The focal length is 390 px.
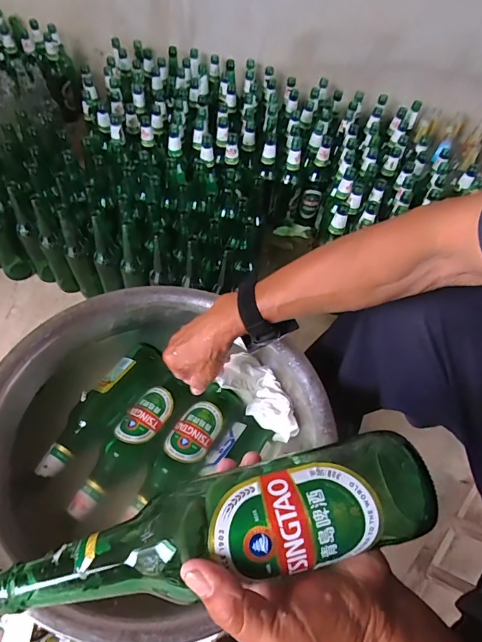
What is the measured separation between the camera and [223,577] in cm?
18.4

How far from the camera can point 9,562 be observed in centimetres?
38.5

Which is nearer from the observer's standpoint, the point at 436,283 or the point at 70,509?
the point at 436,283

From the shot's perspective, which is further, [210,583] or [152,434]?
[152,434]

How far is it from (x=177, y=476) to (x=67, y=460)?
0.150 meters

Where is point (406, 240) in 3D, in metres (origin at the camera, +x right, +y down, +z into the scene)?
(0.137, -0.062, 0.343)

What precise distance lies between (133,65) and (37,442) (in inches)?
52.10

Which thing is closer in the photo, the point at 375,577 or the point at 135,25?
the point at 375,577

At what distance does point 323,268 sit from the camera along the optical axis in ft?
1.245

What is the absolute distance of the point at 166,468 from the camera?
0.514 m

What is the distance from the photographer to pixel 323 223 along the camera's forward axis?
3.781ft

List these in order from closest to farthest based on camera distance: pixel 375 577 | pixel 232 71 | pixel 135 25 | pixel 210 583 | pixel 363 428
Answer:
pixel 210 583 < pixel 375 577 < pixel 363 428 < pixel 232 71 < pixel 135 25

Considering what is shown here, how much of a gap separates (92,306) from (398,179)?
2.973 ft

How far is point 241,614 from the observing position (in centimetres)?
17.6

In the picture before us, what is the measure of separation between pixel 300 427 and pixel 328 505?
1.203 feet

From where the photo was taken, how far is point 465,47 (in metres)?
1.193

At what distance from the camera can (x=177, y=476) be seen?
0.507 m

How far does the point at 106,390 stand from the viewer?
0.564 metres

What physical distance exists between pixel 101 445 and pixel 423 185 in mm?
1116

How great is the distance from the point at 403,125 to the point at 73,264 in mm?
1083

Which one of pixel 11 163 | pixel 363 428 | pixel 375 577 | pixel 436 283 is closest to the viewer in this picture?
pixel 375 577

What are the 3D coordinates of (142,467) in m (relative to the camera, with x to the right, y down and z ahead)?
(-0.139, 0.212, 0.530)

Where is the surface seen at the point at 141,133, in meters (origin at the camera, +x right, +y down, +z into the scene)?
(-0.274, -0.495, 1.144)
